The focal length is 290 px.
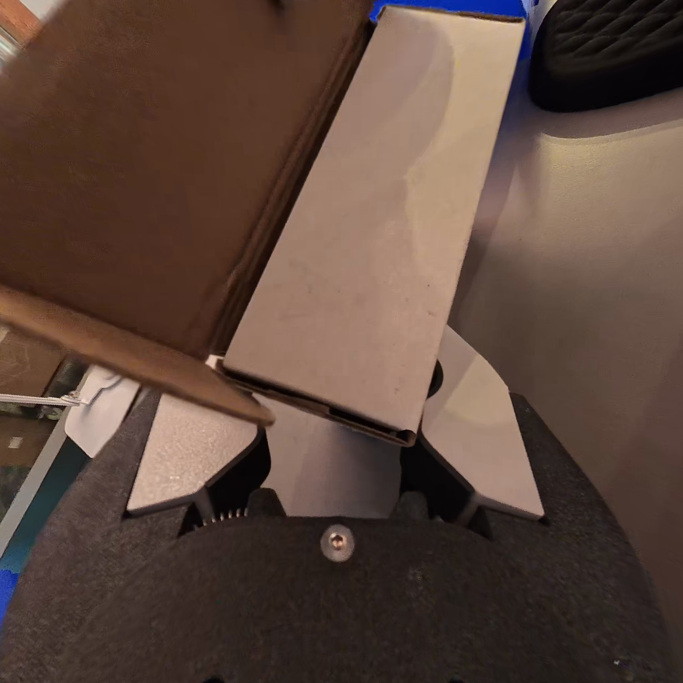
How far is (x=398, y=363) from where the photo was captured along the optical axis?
0.07 m

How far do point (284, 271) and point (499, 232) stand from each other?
15.7cm

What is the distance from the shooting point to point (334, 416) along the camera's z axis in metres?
0.07

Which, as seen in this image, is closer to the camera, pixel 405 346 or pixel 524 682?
pixel 524 682

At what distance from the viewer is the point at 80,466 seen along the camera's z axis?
1.087 ft

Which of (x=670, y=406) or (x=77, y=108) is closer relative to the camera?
(x=77, y=108)

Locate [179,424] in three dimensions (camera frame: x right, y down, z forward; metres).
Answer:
(-0.042, 0.022, 0.075)

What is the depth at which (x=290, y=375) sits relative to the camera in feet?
0.23

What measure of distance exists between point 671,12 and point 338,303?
9.99 inches

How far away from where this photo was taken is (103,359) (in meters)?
0.04

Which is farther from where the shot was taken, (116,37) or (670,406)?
(670,406)

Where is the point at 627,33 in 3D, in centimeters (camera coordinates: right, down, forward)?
(16.1, -17.3, 16.1)

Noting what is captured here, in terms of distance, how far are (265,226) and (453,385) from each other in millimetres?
73

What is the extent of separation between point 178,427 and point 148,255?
4.4cm

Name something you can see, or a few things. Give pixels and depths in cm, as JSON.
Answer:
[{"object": "raised brown lid", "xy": [148, 166], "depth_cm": 4.9}, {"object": "bench", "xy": [591, 332], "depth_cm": 13.2}]

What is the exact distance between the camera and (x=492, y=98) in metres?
0.09

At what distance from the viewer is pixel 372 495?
0.502 ft

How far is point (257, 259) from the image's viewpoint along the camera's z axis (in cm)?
8.2
